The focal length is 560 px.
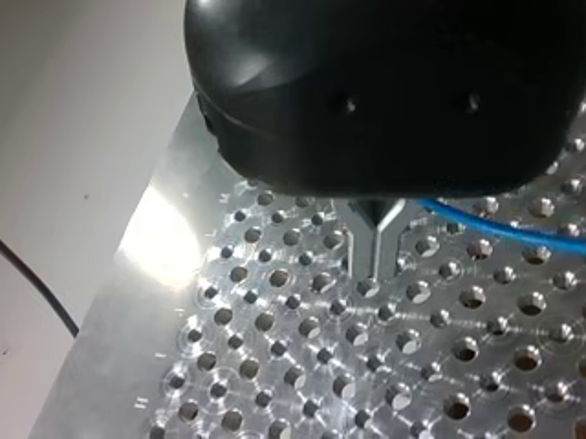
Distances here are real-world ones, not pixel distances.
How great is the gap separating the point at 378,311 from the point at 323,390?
3.7cm

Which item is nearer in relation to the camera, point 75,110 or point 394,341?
point 394,341

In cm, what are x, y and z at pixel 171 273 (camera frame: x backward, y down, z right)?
(-26.4, 2.5, -5.7)

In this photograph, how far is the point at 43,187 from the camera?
1589 mm

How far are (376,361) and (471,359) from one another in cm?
3.5

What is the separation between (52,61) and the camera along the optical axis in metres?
1.902

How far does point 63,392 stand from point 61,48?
1.903m

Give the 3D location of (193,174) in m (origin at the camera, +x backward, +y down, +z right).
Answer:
(-0.294, -0.023, -0.052)

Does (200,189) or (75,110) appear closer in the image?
(200,189)

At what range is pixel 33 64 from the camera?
6.348ft

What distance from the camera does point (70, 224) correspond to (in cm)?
147.7

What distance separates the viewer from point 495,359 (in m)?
0.189

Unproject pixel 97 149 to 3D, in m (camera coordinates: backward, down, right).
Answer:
(-1.592, -0.194, -0.537)

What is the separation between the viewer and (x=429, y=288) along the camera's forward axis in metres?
0.211

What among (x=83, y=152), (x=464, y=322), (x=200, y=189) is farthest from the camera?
(x=83, y=152)

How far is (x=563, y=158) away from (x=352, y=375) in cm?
12.0

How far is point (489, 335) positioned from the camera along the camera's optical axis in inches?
7.64

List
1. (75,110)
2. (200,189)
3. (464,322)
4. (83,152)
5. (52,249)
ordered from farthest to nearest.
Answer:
(75,110) > (83,152) > (52,249) > (200,189) > (464,322)

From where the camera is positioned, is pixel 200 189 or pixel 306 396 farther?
pixel 200 189

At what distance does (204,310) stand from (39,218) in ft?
4.692

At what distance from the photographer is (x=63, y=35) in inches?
76.93

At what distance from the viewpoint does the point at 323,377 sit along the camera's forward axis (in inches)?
8.27

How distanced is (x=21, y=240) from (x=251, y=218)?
1425 millimetres
